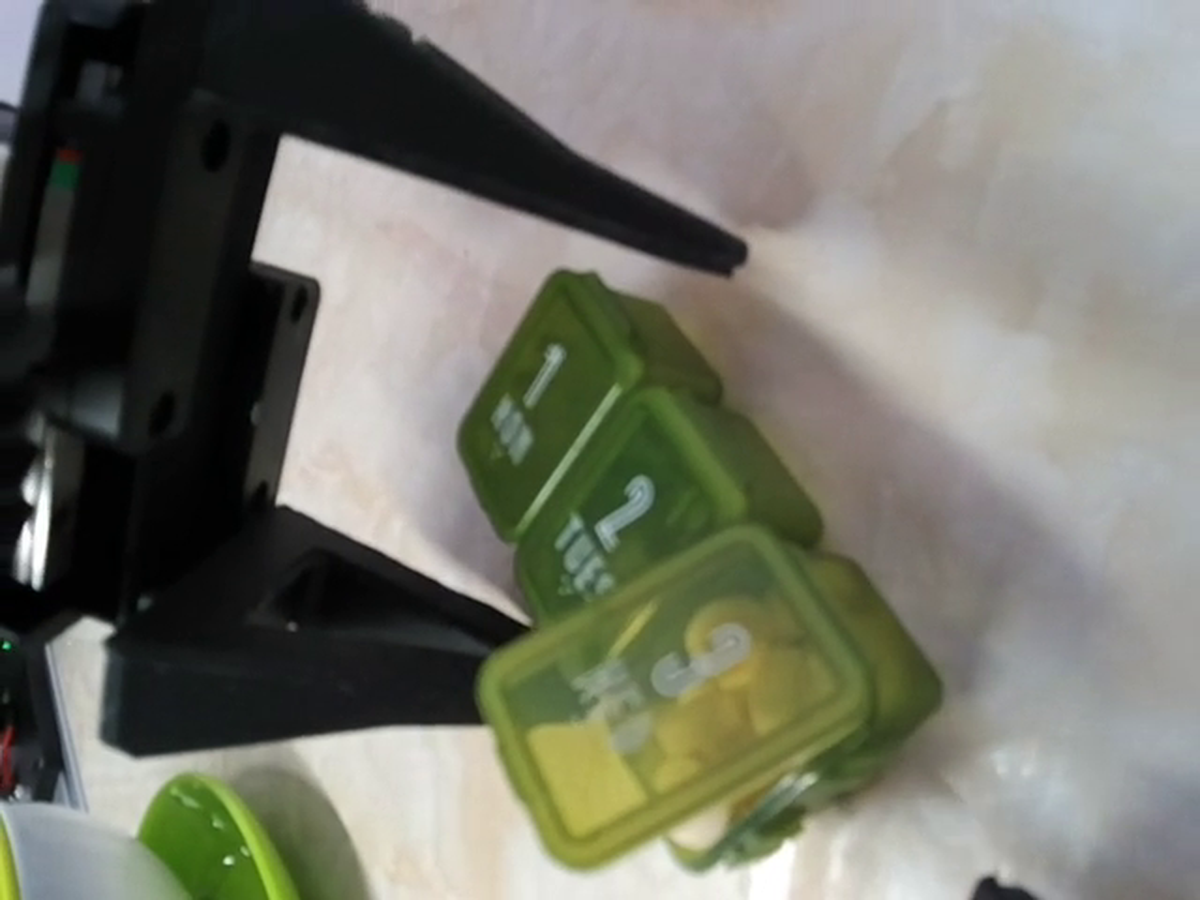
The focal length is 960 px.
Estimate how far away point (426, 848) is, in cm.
19.6
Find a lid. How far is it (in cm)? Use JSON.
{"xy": [660, 704], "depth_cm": 10.3}
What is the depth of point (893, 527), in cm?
12.9
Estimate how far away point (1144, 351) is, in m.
0.107
